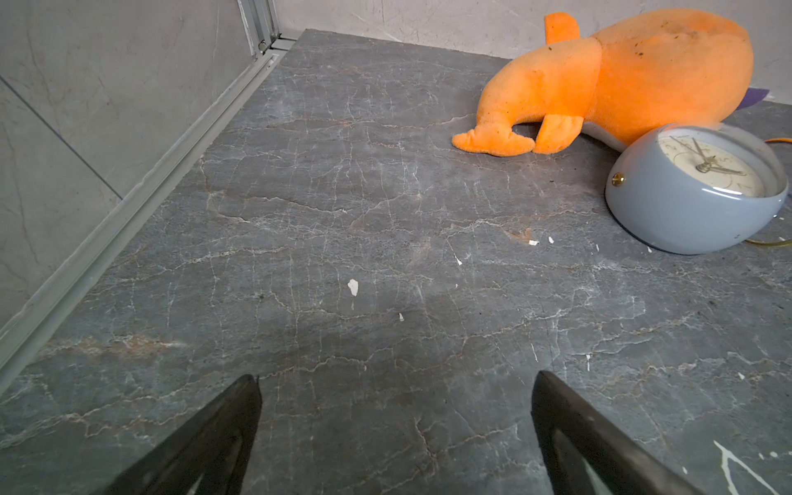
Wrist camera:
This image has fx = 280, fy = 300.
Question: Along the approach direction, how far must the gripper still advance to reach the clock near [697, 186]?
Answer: 101 millimetres

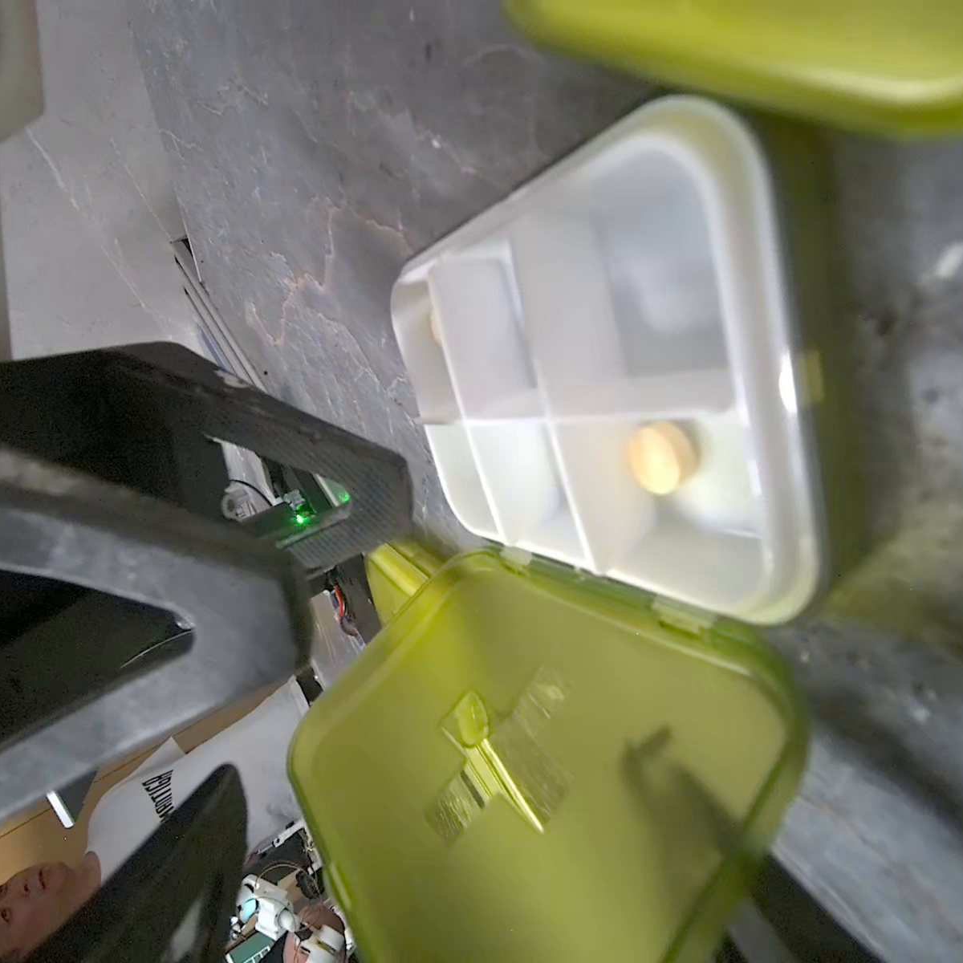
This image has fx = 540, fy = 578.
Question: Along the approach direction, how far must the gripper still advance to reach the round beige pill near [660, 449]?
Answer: 14 millimetres

